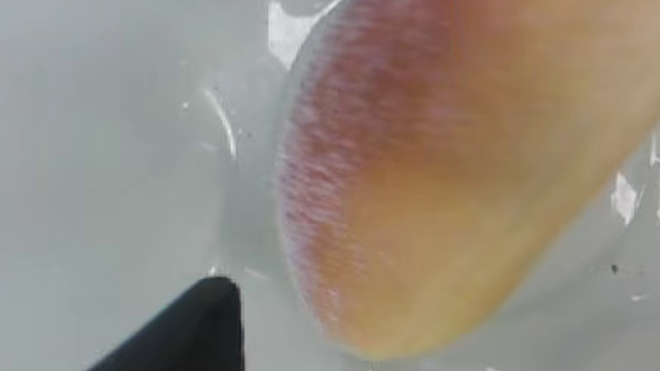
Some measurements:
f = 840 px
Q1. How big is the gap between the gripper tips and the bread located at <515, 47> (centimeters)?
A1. 4.6

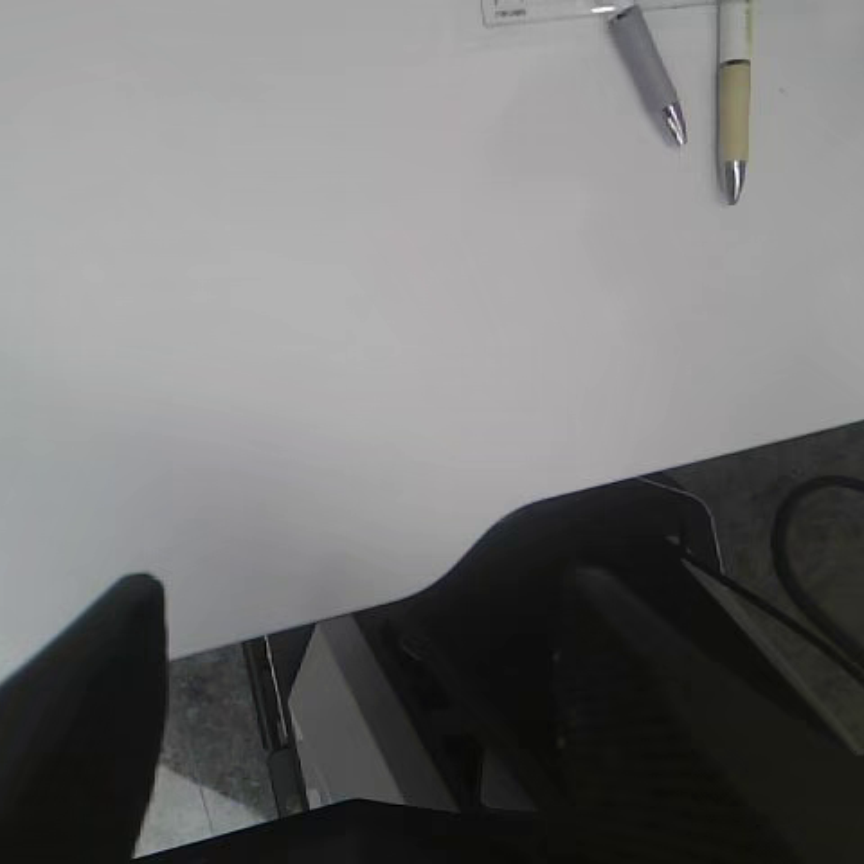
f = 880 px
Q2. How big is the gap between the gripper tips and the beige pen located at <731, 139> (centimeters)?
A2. 30.6

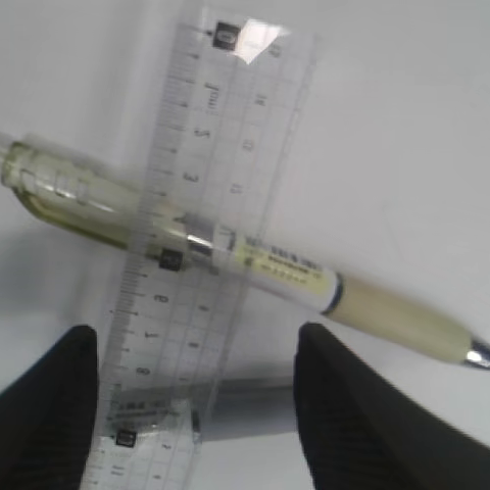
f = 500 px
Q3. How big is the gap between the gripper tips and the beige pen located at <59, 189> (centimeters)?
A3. 5.3

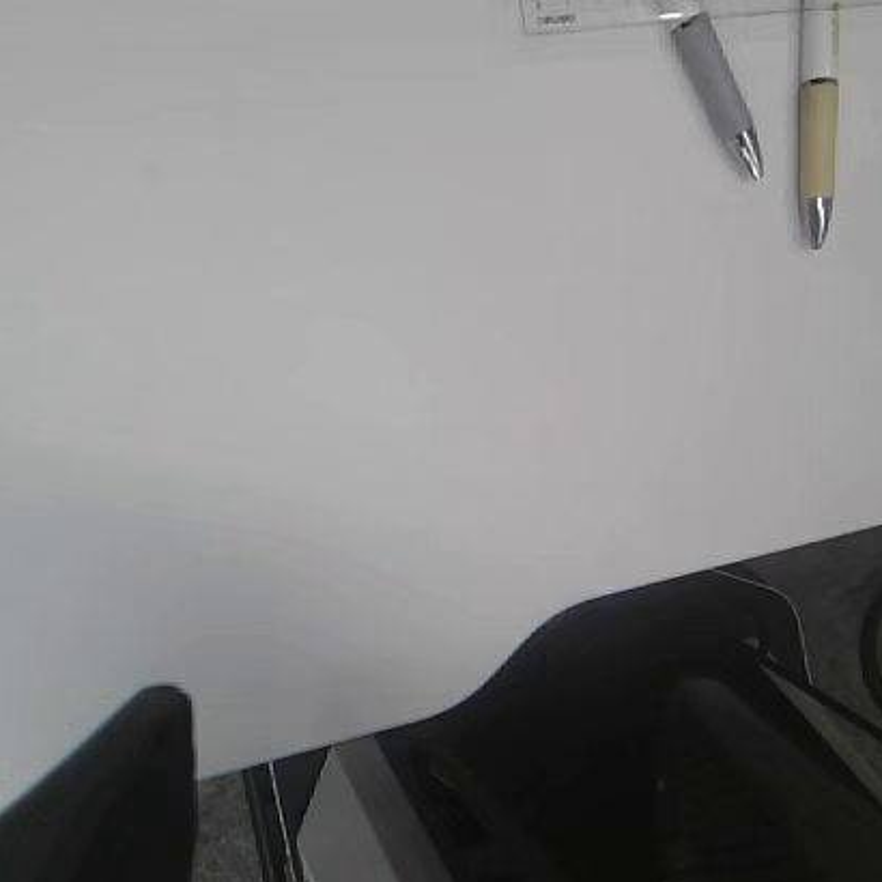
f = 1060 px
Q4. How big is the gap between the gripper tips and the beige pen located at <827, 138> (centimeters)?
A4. 30.7

